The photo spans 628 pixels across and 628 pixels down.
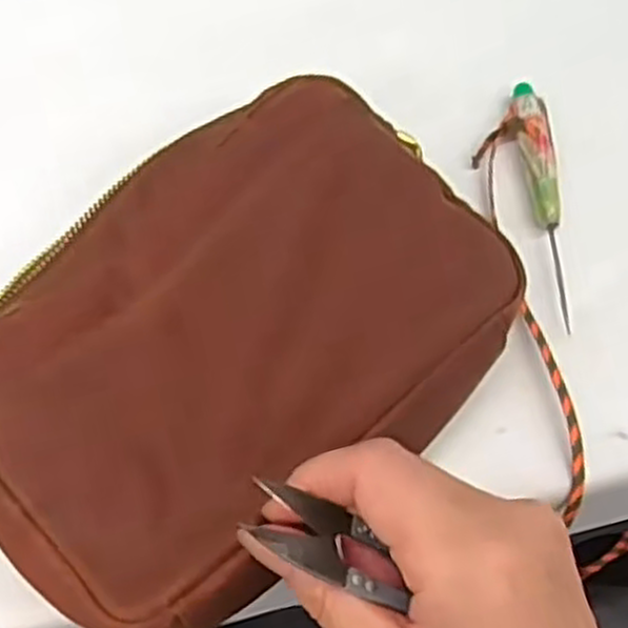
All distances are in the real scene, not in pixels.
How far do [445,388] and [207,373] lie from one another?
0.079 m

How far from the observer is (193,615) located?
0.791 feet

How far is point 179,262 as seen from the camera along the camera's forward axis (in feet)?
0.950

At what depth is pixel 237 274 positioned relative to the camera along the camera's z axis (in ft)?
0.935

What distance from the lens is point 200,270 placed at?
0.287 metres

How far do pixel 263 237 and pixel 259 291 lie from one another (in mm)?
19

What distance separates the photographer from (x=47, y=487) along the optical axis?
0.256 m

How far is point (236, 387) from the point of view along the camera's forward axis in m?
0.274

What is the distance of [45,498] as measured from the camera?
25.5 centimetres

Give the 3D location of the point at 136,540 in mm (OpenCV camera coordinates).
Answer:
(-57, 73, 255)

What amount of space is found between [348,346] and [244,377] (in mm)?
36

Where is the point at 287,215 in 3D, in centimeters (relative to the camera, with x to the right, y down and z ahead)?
(-0.9, -3.1, 28.9)

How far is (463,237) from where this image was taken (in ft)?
0.941

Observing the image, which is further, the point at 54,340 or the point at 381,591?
the point at 54,340

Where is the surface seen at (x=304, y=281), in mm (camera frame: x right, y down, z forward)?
(-4, -9, 282)

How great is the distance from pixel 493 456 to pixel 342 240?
4.00 inches

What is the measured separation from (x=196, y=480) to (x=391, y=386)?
7.1cm

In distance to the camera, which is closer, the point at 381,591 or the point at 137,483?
the point at 381,591

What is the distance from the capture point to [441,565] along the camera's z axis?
0.663 feet

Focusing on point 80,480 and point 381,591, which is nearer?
point 381,591

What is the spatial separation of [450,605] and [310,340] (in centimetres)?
10.6
